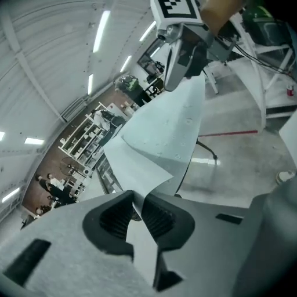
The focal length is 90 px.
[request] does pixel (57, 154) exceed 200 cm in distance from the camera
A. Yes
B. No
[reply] A
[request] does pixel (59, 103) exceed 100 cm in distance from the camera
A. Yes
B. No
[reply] A
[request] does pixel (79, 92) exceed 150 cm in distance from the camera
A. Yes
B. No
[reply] A
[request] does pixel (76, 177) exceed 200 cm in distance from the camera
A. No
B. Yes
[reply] B
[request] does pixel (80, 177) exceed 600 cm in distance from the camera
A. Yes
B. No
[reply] B
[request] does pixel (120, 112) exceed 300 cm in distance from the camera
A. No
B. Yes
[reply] B
